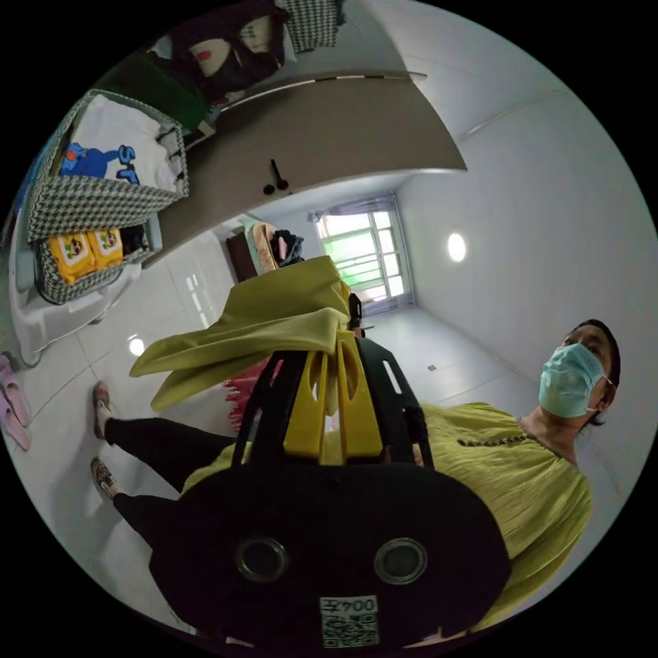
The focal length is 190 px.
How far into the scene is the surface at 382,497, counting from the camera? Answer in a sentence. The range from the camera to the surface at 382,497 is 4.2 cm.
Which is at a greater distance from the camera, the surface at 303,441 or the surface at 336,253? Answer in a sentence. Ranking the surface at 303,441 and the surface at 336,253 by depth, the farther comes out as the surface at 336,253.
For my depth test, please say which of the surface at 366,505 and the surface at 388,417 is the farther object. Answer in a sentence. Depth comparison of the surface at 366,505 and the surface at 388,417: the farther is the surface at 388,417.
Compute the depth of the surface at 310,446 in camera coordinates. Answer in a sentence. Measured from the camera, the surface at 310,446 is 6.3 cm away.
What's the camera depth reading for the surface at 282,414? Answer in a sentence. From where the picture was taken, the surface at 282,414 is about 7.2 cm away.
